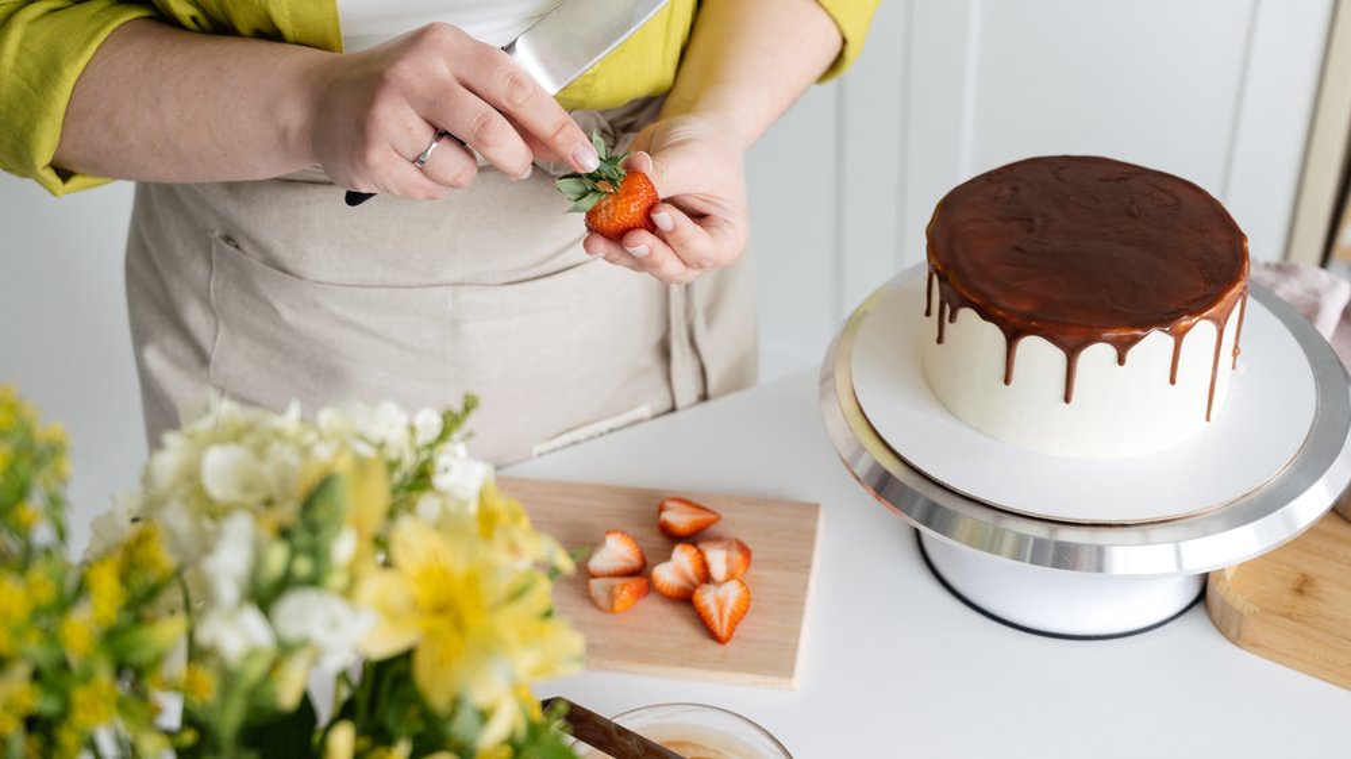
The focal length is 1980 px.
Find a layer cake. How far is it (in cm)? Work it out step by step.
Position in the image: (1082, 307)
Edges: (928, 293), (1242, 320)
Size in pixels = sqrt((1242 - 928)**2 + (320 - 293)**2) = 315 px
True size ~ 16.4 cm
Distance from the camera = focal length * true size / size in pixels = 1980 * 16.4 / 315 = 103.1 cm
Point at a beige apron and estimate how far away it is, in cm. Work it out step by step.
Position in the image: (419, 308)
Edges: (127, 281), (754, 341)
Size in pixels = sqrt((754 - 127)**2 + (341 - 281)**2) = 630 px
True size ~ 38.4 cm
Distance from the camera = focal length * true size / size in pixels = 1980 * 38.4 / 630 = 120.7 cm
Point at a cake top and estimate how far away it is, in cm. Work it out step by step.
Position in the image: (1085, 247)
Edges: (928, 237), (1247, 258)
Size in pixels = sqrt((1247 - 928)**2 + (258 - 237)**2) = 320 px
True size ~ 17.0 cm
Distance from the camera = focal length * true size / size in pixels = 1980 * 17.0 / 320 = 105.2 cm
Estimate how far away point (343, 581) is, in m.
0.674
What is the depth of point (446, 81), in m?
0.987
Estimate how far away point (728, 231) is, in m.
1.120
